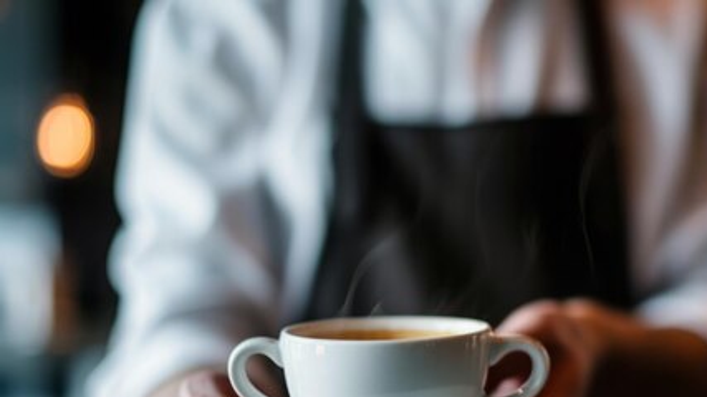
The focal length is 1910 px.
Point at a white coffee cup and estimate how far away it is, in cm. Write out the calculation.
Position in the image: (384, 389)
Edges: (239, 392), (547, 376)
Size in the image = sqrt((547 - 239)**2 + (392 - 376)**2) = 308 px
Real size ~ 13.4 cm
Depth = focal length * real size / size in the image = 1910 * 13.4 / 308 = 83.1 cm
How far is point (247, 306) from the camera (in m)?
1.15
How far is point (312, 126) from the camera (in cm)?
119.7
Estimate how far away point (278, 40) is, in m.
1.20
